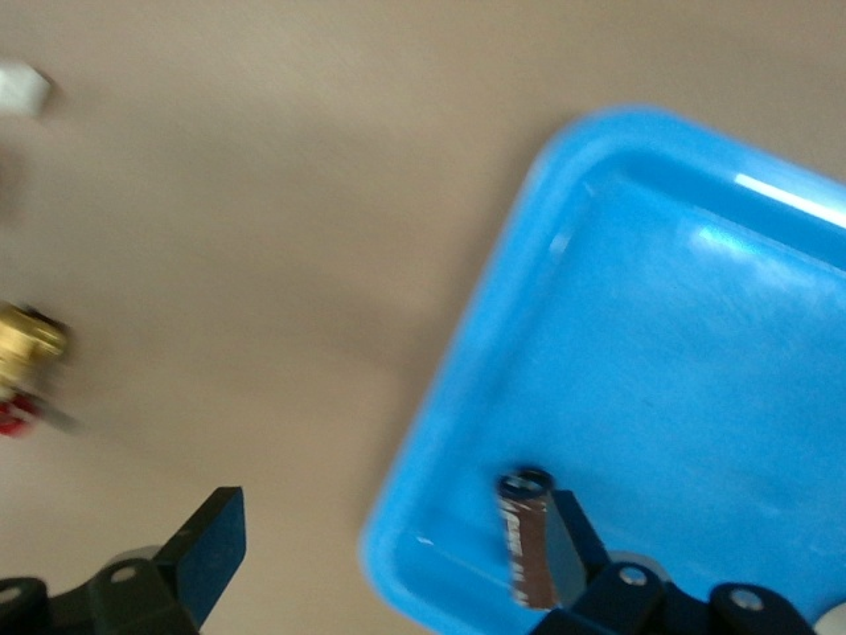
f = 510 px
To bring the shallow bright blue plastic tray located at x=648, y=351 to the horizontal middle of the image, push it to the left.
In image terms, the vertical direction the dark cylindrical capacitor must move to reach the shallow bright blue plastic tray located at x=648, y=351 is up.
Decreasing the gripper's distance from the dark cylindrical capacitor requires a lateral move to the right.
